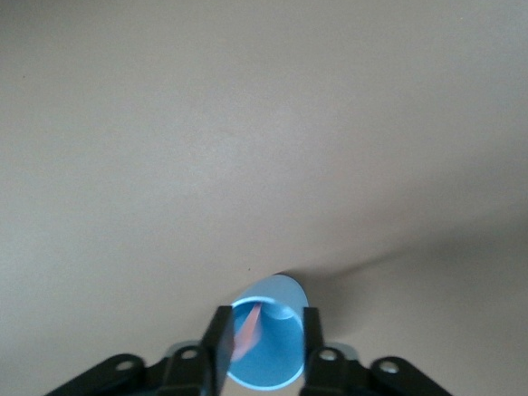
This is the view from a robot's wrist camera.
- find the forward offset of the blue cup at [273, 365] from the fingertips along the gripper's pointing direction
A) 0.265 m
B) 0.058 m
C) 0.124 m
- C) 0.124 m
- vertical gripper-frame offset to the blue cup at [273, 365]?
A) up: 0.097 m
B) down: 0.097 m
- B) down: 0.097 m
